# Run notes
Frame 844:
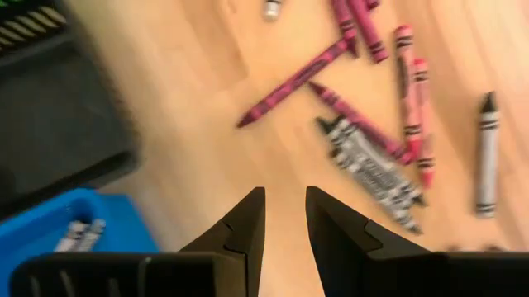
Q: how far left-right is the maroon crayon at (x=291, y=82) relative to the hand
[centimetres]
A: right 0.8
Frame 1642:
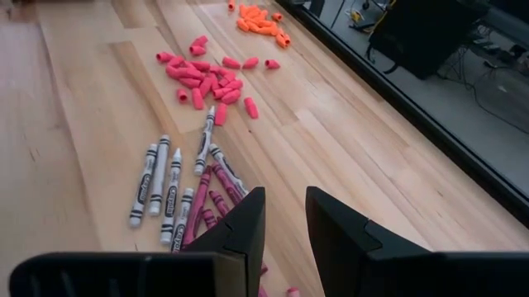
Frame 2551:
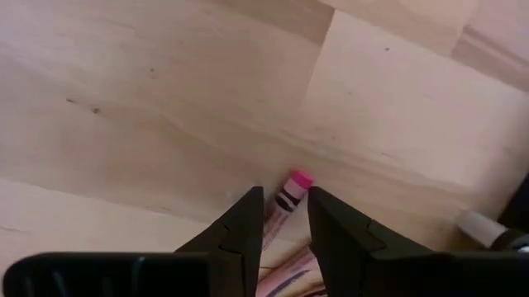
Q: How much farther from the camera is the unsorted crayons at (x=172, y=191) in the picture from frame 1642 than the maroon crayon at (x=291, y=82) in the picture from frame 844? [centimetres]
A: 5.0
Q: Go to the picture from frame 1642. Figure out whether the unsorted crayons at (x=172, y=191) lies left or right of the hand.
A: left
